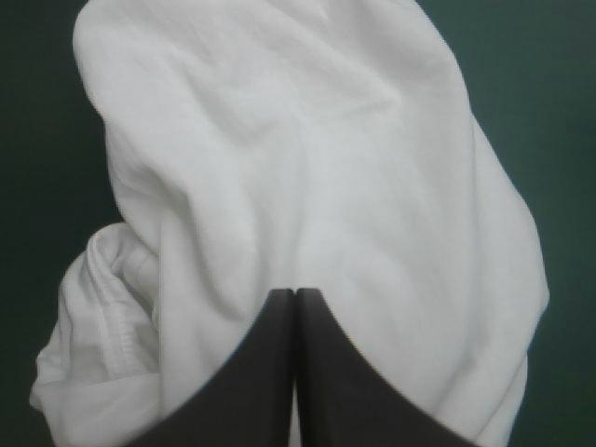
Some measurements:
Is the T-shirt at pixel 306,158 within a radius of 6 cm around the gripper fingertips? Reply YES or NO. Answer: NO
